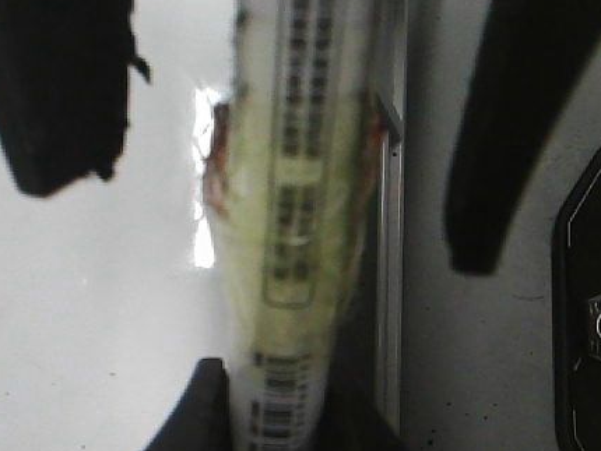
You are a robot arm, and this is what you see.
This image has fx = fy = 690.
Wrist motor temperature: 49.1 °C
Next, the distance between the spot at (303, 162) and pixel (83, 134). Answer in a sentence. I get 0.026 m.
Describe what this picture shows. A blurry close-up shows a pale yellow-green item in clear, printed wrapping with a barcode, between dark gripper fingers above a shiny light-grey surface.
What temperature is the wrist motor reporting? The wrist motor is reporting 49.1 °C.
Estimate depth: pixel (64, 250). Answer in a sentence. That's 0.203 m.
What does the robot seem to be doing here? It seems to be picking up or handling an item in clear wrapping with a printed label.
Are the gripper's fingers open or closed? The gripper looks open, with a wide gap between its dark fingers.
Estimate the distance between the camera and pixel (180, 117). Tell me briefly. Depth: 0.224 m.
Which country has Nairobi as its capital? Kenya
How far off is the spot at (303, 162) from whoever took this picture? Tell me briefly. Estimated at 0.075 m.
